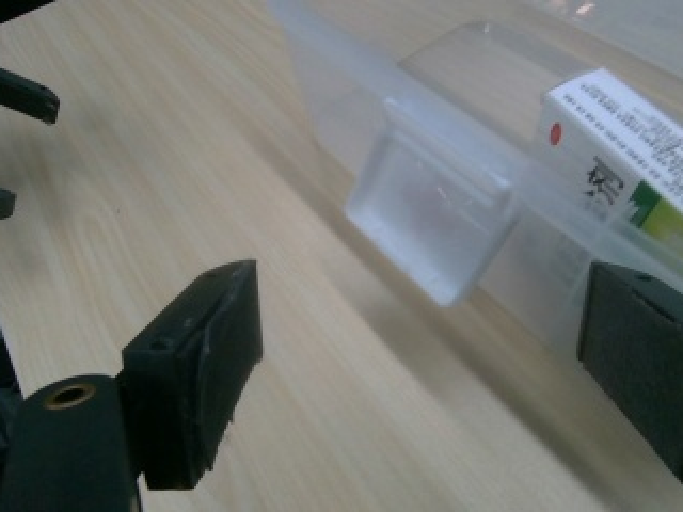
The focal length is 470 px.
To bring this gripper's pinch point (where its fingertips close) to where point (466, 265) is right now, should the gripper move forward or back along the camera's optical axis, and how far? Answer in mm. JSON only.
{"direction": "forward", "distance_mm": 57}

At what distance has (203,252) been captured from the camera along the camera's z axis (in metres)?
0.280

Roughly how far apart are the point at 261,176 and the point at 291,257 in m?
0.069

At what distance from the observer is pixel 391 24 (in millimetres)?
371

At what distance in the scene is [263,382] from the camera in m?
0.231

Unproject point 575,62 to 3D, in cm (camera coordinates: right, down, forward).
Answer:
(16.5, -13.7, 31.5)

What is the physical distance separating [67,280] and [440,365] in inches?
8.75

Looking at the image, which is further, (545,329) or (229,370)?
(545,329)

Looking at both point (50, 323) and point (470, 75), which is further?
point (470, 75)

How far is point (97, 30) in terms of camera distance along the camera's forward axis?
433 millimetres

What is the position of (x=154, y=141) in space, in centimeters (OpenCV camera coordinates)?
(-13.2, -8.1, 34.0)

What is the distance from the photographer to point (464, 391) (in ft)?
0.692

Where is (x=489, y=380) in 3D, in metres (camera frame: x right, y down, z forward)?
(0.069, 0.058, 0.211)

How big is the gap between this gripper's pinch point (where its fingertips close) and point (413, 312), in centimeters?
12.8

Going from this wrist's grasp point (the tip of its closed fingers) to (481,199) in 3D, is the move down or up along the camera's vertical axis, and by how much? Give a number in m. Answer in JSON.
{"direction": "up", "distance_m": 0.026}

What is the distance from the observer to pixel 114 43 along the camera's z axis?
0.417 m

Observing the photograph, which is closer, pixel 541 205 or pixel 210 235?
pixel 541 205

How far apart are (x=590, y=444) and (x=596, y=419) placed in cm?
1.2

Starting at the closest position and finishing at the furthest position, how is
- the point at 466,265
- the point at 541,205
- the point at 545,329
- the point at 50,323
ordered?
the point at 541,205, the point at 466,265, the point at 545,329, the point at 50,323

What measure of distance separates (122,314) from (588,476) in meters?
0.245

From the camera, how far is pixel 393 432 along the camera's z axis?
0.679 feet

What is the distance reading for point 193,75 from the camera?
0.376m

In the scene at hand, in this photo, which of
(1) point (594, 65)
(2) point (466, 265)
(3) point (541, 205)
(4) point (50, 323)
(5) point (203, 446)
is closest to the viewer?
(5) point (203, 446)

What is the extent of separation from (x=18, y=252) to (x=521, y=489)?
31.5 centimetres

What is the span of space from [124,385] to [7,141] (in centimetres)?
38.1

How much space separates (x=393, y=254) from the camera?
0.191 metres

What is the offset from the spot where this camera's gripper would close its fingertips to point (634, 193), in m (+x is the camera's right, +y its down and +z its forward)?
(0.081, -0.028, 0.036)
